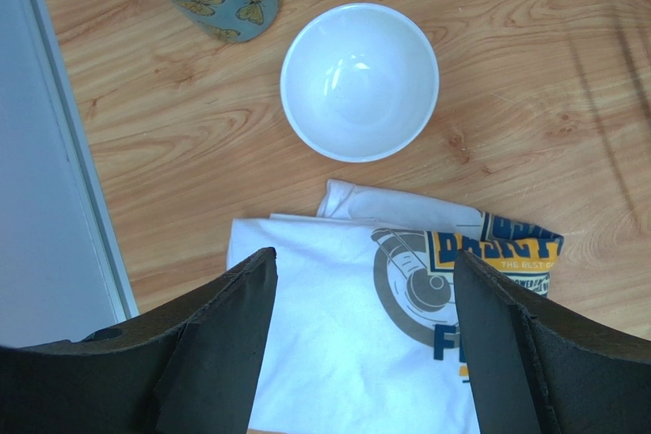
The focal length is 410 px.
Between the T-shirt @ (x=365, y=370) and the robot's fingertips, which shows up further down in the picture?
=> The T-shirt @ (x=365, y=370)
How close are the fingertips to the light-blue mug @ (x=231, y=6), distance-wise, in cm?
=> Around 25.2 centimeters
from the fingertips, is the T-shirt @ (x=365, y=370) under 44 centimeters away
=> Yep
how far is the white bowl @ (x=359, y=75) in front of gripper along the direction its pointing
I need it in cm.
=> Around 22.3 centimeters
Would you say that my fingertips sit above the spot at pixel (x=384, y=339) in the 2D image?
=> Yep
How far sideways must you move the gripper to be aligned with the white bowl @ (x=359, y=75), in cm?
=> 0.7 centimeters left
